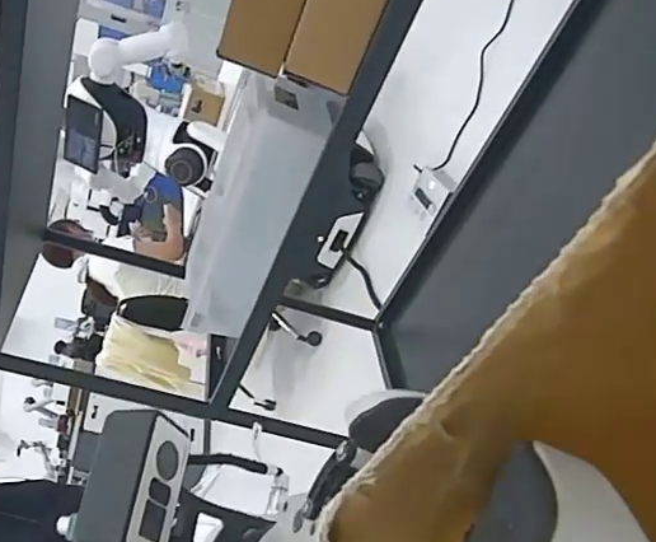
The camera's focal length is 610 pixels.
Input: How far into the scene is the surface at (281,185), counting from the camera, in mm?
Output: Estimated at 676 mm.
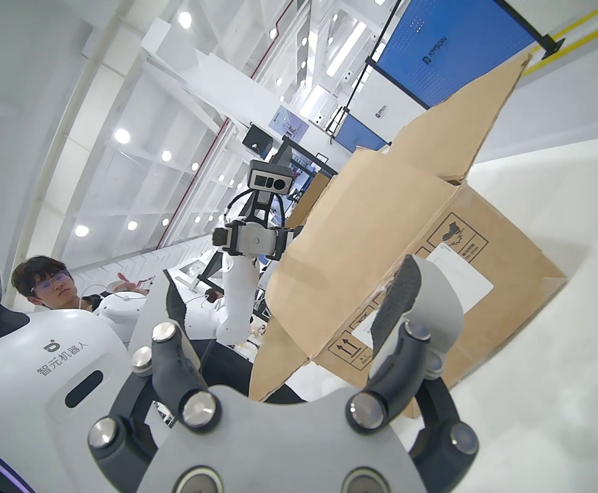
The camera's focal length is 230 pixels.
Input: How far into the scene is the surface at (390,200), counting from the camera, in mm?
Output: Estimated at 245 mm.
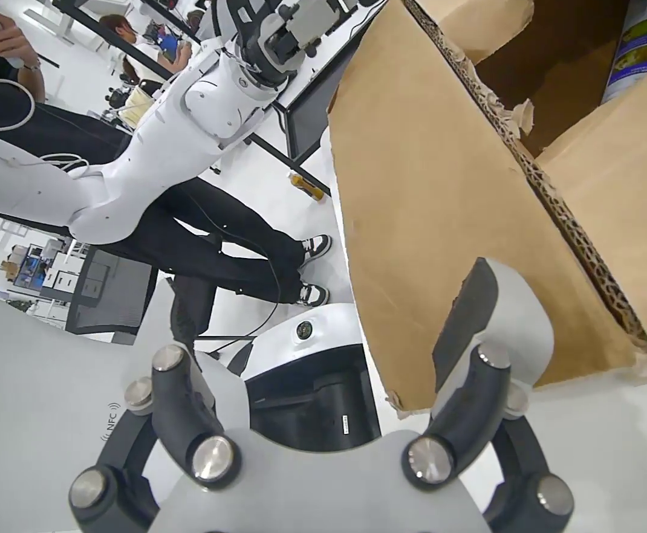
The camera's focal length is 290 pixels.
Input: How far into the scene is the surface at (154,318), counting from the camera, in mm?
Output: Estimated at 94 mm.
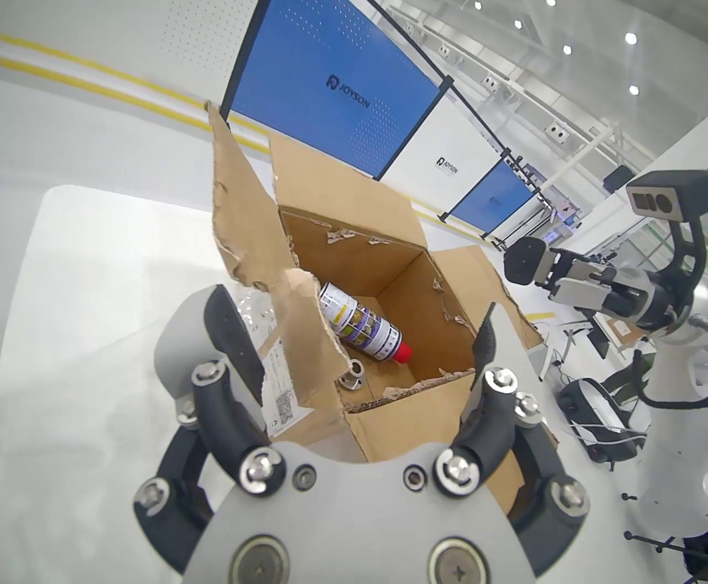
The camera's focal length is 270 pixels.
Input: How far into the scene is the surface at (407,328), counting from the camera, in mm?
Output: Estimated at 512 mm.
